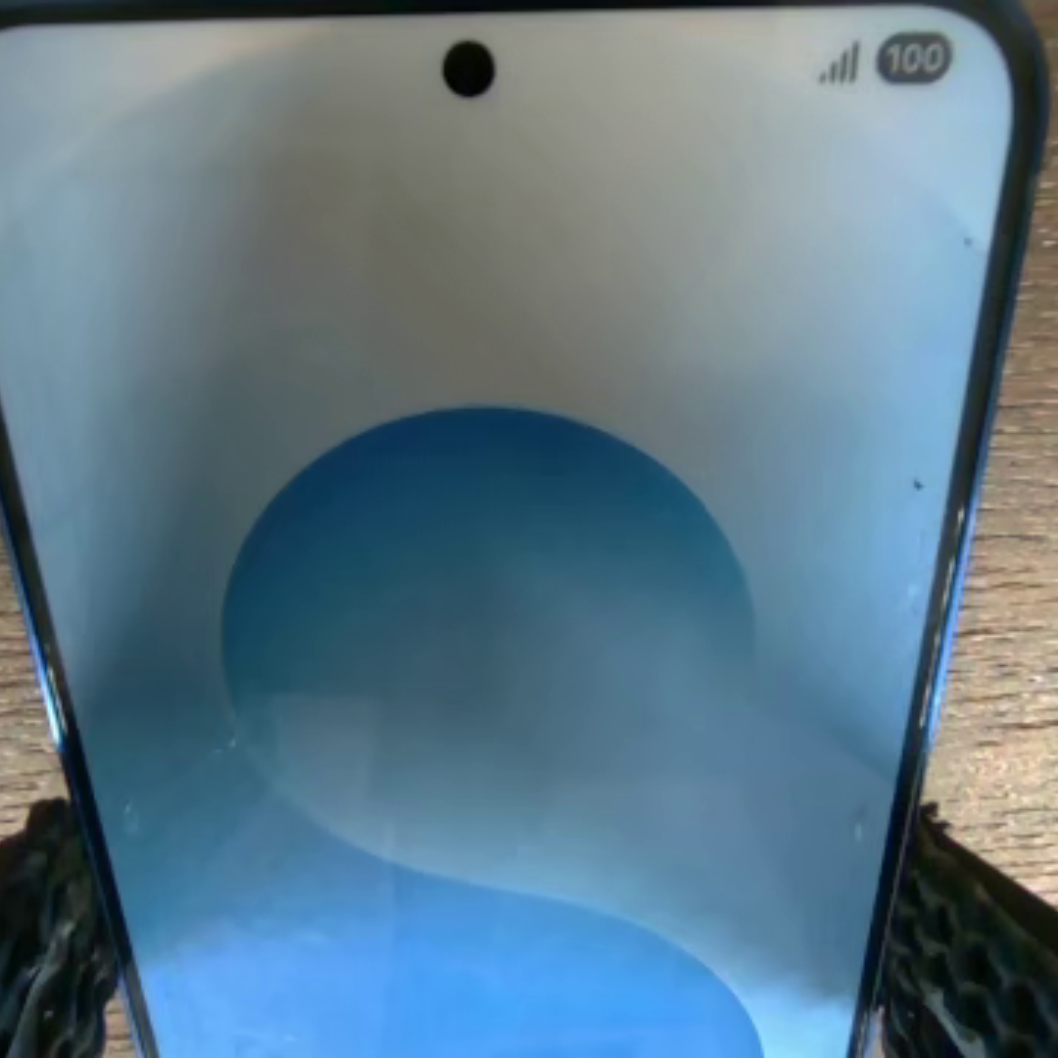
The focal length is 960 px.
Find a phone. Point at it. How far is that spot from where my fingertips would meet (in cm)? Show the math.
Where the fingertips would meet: pixel (510, 869), depth ≈ 9.5 cm
Phone: pixel (480, 298), depth ≈ 6.8 cm
Ahead = object depth − fingertip depth = 6.8 − 9.5 = -2.7 cm
Right of the fingertips ≈ -0.2 cm
Down from the fingertips ≈ -5.0 cm
Straight-line distance = √(ahead² + right² + down²) = √((-2.7)² + (-0.2)² + (-5.0)²) = 5.7 cm
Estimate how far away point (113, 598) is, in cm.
7.7
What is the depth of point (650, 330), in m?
0.069
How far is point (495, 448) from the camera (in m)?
0.072
